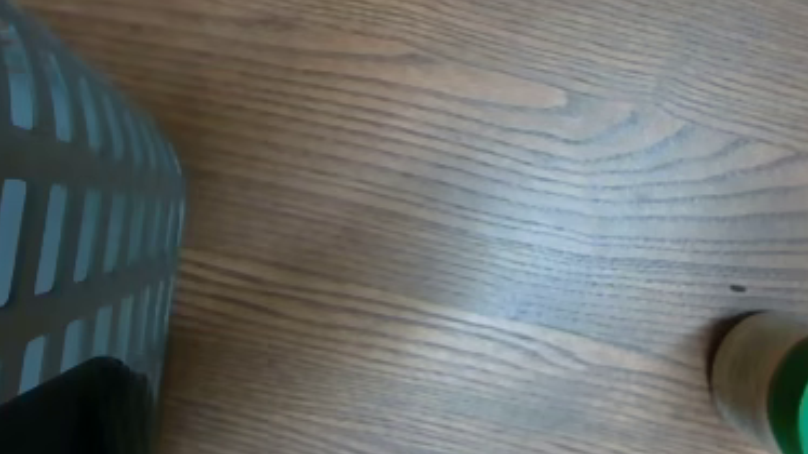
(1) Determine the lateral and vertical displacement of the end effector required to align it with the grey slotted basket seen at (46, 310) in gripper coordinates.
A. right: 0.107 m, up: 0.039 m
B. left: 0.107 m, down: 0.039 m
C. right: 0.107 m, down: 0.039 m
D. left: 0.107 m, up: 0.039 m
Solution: B.
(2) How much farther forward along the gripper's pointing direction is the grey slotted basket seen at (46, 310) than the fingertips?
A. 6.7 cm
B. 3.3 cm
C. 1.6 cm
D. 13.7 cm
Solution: A.
